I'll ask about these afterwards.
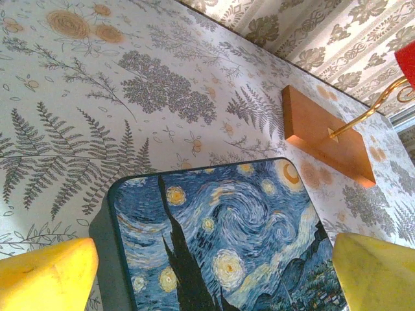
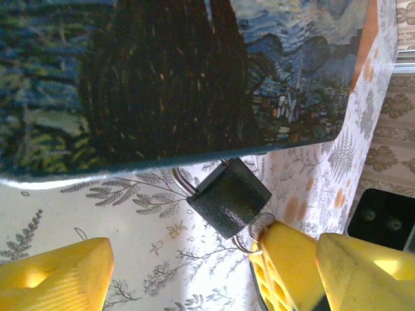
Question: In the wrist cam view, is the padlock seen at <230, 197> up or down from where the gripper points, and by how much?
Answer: About 9 millimeters up.

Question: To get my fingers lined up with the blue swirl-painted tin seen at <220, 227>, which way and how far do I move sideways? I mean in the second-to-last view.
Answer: Close to 5 millimeters right.

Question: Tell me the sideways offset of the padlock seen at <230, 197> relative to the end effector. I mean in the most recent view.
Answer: It's 7 millimeters right.

